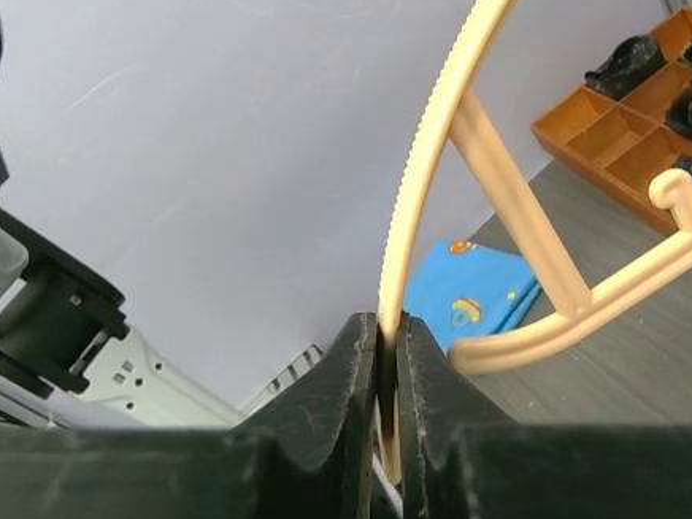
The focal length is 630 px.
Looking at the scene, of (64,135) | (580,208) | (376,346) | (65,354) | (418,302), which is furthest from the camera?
(418,302)

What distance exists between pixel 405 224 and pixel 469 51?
38 mm

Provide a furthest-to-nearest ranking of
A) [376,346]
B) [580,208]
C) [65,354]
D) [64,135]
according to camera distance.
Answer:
[580,208], [64,135], [65,354], [376,346]

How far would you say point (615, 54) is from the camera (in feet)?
2.58

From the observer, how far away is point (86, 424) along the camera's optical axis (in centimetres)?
81.9

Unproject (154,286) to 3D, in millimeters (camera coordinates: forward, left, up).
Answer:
(797, 237, -33)

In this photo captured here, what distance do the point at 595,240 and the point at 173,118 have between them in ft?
1.65

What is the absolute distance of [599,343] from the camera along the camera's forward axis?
607mm

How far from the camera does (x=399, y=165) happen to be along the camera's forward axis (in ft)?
2.74

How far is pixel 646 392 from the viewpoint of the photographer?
1.778 ft

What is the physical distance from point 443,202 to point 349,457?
801 millimetres

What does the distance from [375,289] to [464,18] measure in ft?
1.27

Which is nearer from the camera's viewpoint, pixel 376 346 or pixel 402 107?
pixel 376 346

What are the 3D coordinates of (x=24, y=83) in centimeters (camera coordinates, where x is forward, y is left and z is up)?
(66.4, 33.0, 18.2)

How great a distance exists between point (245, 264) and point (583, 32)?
22.17 inches

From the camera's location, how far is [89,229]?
2.442 feet

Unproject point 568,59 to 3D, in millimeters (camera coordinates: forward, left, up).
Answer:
(850, -314, 282)

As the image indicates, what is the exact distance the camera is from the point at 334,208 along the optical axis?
32.74 inches

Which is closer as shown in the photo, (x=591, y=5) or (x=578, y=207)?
(x=578, y=207)

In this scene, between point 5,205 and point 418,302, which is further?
point 418,302

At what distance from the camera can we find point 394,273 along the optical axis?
136mm

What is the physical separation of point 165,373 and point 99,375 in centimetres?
4.8

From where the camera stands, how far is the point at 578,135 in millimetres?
757
